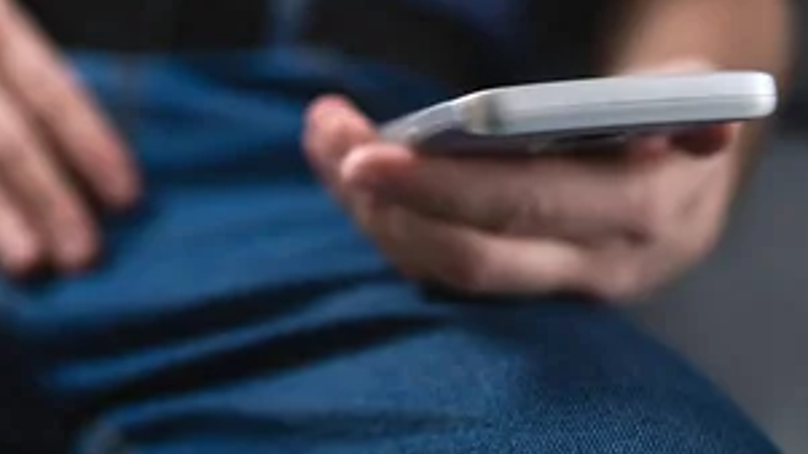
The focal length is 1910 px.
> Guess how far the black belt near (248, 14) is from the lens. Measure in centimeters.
approx. 82.4cm
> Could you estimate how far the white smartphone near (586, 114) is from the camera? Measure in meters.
approx. 0.559m
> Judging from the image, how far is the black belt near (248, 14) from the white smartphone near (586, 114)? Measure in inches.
approx. 11.1in
